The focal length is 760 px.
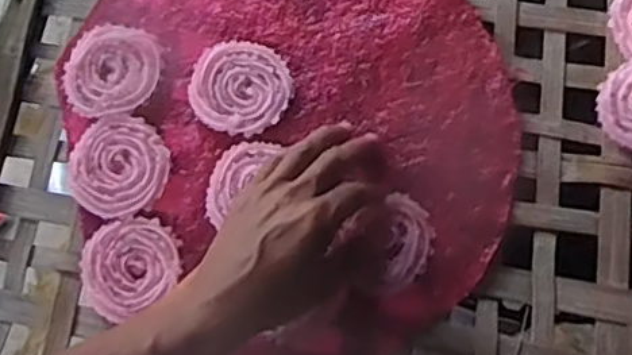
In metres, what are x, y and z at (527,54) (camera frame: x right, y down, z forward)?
(0.158, -0.092, 0.557)

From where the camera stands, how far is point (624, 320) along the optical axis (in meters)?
0.515

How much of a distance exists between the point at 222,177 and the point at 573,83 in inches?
10.53

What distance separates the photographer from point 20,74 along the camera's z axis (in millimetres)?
598

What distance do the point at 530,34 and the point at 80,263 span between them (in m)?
0.373

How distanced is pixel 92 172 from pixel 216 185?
3.74 inches

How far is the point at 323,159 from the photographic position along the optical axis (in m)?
0.506

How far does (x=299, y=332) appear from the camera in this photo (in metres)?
0.536

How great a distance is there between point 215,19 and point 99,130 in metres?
0.123

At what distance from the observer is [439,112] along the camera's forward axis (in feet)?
1.824

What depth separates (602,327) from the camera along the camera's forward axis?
0.518 metres

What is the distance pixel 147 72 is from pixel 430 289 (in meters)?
0.269

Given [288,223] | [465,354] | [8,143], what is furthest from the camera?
[8,143]

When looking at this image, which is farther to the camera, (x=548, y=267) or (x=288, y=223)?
(x=548, y=267)

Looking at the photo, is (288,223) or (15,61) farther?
(15,61)

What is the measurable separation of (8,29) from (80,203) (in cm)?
15.4

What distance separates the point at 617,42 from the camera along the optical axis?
1.786 ft

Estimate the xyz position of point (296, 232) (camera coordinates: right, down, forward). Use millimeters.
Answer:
(-12, 33, 467)

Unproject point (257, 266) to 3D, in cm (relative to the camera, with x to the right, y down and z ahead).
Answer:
(-3.5, 5.4, 46.5)

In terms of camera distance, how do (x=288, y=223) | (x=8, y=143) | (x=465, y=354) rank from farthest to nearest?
1. (x=8, y=143)
2. (x=465, y=354)
3. (x=288, y=223)

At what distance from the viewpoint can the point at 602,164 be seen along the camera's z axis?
1.761ft

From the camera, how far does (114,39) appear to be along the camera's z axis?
0.587 m
